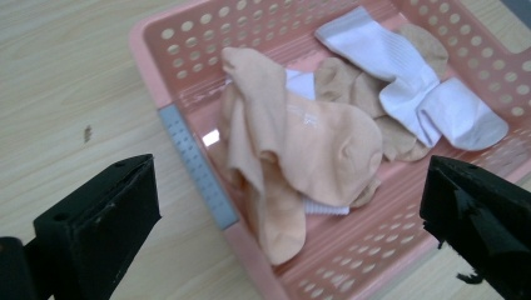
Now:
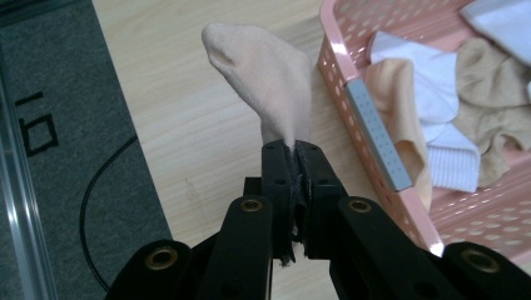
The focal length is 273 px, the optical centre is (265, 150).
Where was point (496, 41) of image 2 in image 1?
[349, 59]
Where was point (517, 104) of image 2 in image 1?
[375, 115]
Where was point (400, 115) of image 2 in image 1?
[232, 141]
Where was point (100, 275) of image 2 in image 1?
out of view
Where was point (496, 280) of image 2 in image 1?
on the gripper
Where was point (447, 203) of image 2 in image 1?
[328, 229]
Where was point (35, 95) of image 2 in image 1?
out of view
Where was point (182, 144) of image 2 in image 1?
[8, 208]
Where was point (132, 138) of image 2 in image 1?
hidden
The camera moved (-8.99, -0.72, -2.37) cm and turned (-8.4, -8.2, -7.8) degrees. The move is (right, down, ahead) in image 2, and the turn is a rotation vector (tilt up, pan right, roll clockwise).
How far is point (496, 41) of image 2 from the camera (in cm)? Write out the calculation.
Same point in image 1: (349, 59)
Lens distortion: small
Without the rotation = (349, 59) rotated by (8.4, 8.2, 7.8) degrees = (417, 22)
Disparity in x = 417 − 496 = -79 px
Pixels from centre = 417 − 265 = 152 px
Depth = (focal length × move right − pixels from centre × move ahead) / disparity = (273 × (-8.99) − 152 × (-2.37)) / (-79) = (-2454.27 − (-360.24)) / (-79) = -2094.03 / (-79) = 26.5 cm
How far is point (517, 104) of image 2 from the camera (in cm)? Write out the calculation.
Same point in image 1: (375, 115)
Lens distortion: small
Without the rotation = (375, 115) rotated by (8.4, 8.2, 7.8) degrees = (435, 89)
Disparity in x = 435 − 517 = -82 px
Pixels from centre = 435 − 265 = 170 px
Depth = (focal length × move right − pixels from centre × move ahead) / disparity = (273 × (-8.99) − 170 × (-2.37)) / (-82) = (-2454.27 − (-402.9)) / (-82) = -2051.37 / (-82) = 25.0 cm
